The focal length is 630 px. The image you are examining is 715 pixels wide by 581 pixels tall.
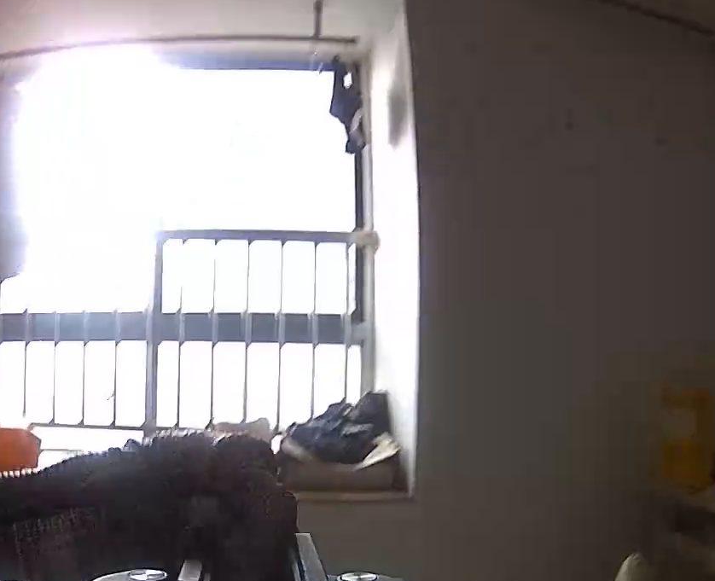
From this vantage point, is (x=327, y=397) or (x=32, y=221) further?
(x=327, y=397)

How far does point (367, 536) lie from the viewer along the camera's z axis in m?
1.588

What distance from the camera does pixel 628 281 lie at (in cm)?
173.1

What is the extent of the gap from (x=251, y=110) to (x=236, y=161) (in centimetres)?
22.6

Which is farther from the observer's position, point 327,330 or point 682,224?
point 327,330

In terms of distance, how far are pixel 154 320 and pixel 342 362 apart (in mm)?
727

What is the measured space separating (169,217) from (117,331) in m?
0.481

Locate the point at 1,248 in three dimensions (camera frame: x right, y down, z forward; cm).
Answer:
(-114.5, -17.1, 185.1)

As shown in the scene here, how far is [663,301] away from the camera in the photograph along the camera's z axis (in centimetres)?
173.3

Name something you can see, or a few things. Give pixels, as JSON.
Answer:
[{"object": "window sill", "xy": [351, 496]}]

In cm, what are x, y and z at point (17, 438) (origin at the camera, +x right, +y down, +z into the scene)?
(-100.4, 42.0, 166.3)

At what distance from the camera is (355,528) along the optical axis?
159.2 cm

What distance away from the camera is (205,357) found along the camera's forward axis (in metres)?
2.330

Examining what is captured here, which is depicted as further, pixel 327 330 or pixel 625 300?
pixel 327 330

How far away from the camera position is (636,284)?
173.3cm

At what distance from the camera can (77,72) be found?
225.8 cm

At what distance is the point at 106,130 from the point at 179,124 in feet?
0.984

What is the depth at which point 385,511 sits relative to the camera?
5.262 feet
